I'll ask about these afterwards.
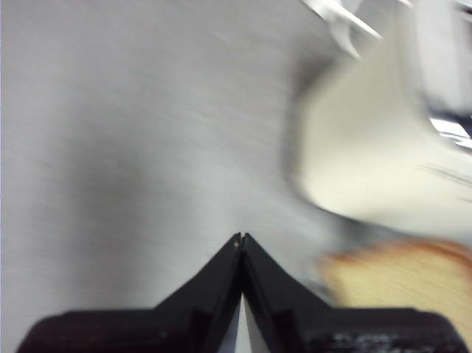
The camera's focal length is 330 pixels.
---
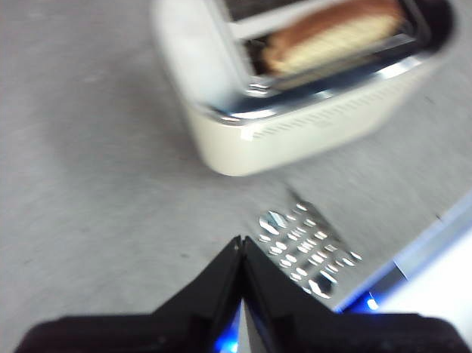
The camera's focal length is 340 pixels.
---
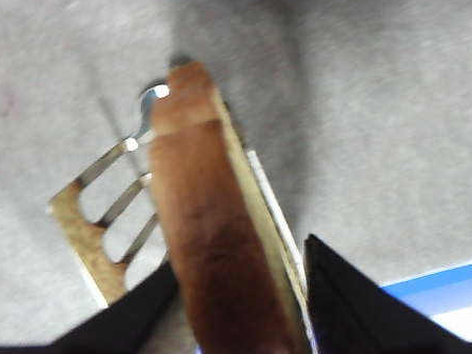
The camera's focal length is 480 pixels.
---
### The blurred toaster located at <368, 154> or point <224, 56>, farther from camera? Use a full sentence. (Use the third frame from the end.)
Between point <224, 56> and the blurred toaster located at <368, 154>, the one that lies farther from the camera is point <224, 56>.

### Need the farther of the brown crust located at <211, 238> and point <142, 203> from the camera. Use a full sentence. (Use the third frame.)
When the brown crust located at <211, 238> and point <142, 203> are compared by camera distance, the farther is point <142, 203>.

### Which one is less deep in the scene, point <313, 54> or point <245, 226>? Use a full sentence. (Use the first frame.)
Of point <313, 54> and point <245, 226>, the camera is closer to point <245, 226>.

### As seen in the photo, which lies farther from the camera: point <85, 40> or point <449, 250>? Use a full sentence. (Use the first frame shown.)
Depth comparison of point <85, 40> and point <449, 250>: the farther is point <85, 40>.

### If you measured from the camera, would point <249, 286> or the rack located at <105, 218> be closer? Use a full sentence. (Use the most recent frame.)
Of point <249, 286> and the rack located at <105, 218>, the camera is closer to point <249, 286>.

